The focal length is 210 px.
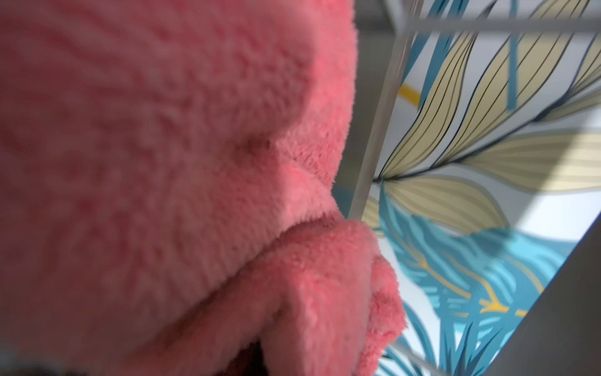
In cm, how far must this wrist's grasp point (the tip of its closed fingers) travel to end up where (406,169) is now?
34.4

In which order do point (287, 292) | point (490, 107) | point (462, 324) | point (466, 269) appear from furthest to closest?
1. point (462, 324)
2. point (466, 269)
3. point (490, 107)
4. point (287, 292)

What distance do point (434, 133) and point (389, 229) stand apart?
0.589ft

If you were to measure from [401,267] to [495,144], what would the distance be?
0.822 feet

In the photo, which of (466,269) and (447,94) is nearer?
(447,94)

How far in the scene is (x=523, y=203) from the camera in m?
0.303

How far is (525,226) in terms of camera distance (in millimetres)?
308

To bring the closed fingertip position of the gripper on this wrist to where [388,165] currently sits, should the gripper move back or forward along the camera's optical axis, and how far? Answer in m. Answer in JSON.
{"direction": "forward", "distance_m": 0.287}

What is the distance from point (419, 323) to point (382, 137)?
1.219ft

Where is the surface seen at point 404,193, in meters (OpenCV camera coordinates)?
(0.197, 0.015, 0.381)

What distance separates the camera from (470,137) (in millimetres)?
313

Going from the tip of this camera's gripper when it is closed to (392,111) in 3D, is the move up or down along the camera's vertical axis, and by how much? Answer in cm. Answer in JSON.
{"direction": "up", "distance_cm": 16.5}

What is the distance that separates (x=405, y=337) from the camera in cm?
45.9

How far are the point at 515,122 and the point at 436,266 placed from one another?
24.3 cm

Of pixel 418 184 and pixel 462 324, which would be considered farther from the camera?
pixel 462 324

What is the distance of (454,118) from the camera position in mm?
316

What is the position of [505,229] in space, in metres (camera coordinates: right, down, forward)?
(0.321, 0.063, 0.321)

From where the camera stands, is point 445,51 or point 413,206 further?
point 413,206

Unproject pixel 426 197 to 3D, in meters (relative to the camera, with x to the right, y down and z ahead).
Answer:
(0.227, 0.020, 0.365)

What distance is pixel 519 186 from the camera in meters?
0.300

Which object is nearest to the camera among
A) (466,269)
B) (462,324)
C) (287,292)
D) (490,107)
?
(287,292)

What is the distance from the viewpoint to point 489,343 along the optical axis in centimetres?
37.5

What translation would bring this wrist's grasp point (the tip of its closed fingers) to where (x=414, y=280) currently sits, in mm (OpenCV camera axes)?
(234, 125, 320)

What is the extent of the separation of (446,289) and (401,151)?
0.830 ft

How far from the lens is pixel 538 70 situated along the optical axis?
0.860 feet

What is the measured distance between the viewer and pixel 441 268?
38.3cm

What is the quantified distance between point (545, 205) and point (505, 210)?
0.134ft
